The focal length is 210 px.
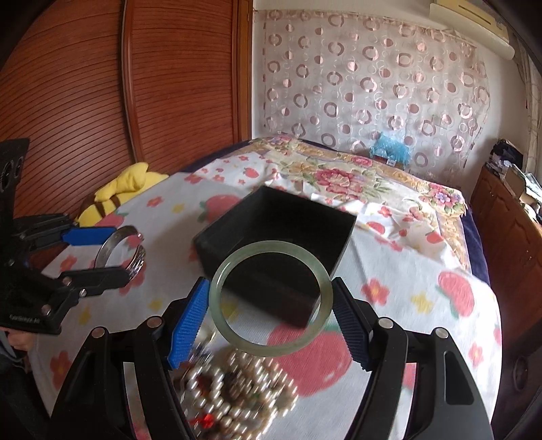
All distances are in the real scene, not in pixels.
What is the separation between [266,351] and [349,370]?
10.6cm

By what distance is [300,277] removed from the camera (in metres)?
0.22

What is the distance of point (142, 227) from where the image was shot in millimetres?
292

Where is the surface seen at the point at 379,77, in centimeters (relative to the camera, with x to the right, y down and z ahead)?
(96.2, -132.9, 128.3)

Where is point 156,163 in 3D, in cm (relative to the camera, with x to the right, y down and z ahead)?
(-53.7, -30.7, 85.2)

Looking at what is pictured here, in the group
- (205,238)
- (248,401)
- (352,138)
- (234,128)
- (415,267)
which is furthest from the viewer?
(352,138)

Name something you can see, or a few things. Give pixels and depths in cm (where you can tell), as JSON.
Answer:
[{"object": "ribbed wooden panel", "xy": [135, 84], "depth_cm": 57.0}, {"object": "pale green jade bangle", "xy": [269, 300]}]

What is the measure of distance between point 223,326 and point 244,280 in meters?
0.07

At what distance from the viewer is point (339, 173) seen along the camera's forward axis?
108.5 centimetres

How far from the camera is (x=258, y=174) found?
0.98 meters

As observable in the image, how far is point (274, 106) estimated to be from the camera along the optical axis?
1957 millimetres

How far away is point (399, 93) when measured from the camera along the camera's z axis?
128.1 centimetres

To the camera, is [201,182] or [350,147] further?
[350,147]

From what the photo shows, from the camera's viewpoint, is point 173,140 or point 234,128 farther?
point 234,128

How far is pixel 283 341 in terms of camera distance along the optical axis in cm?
17.1

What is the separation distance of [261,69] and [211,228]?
7.473ft

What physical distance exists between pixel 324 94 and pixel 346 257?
195.9cm

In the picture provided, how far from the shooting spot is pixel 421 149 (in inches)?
56.68
